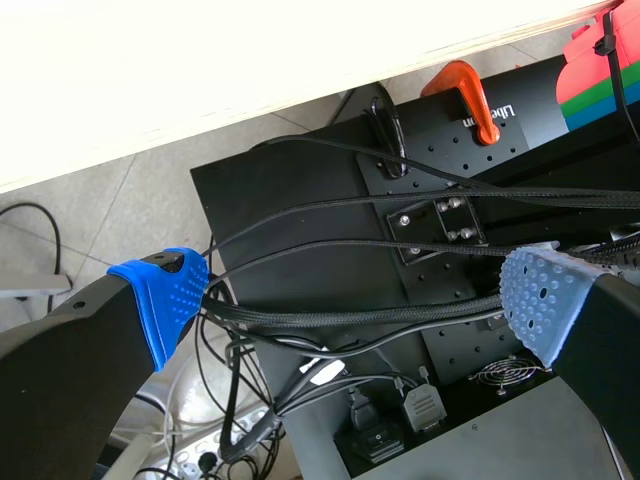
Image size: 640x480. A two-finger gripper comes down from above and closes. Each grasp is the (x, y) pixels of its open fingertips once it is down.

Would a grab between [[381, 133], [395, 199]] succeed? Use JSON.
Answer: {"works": false, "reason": "off_balance"}

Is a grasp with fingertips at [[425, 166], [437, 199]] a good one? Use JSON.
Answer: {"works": false, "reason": "misses"}

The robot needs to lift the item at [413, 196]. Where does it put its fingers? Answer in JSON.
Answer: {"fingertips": [[326, 181], [336, 232]]}

